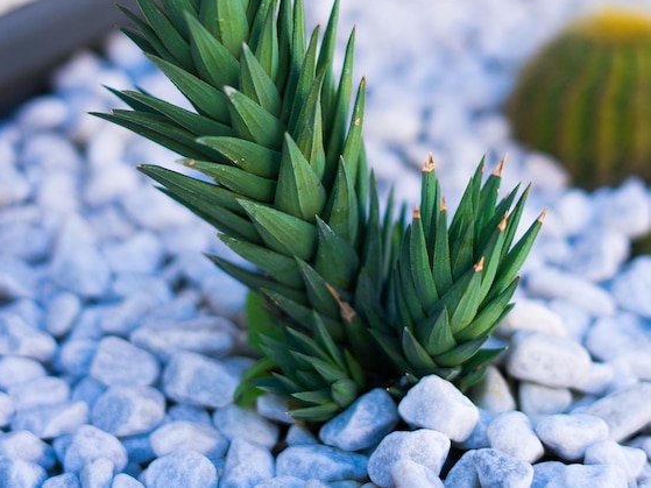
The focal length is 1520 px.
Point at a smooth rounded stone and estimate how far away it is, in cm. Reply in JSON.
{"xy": [188, 337], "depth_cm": 55.0}
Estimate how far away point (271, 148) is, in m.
0.485
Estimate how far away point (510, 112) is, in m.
0.699
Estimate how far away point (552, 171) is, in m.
0.660
